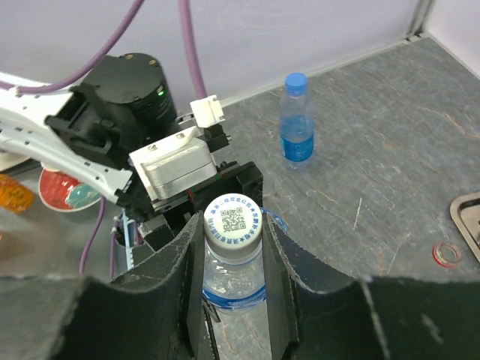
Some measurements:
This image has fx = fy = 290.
### Find the true width of the blue cap at column 296, row 78. Roughly is fine.
32 millimetres.

### Range to the white cap at column 233, row 217? Roughly is fine.
136 millimetres.

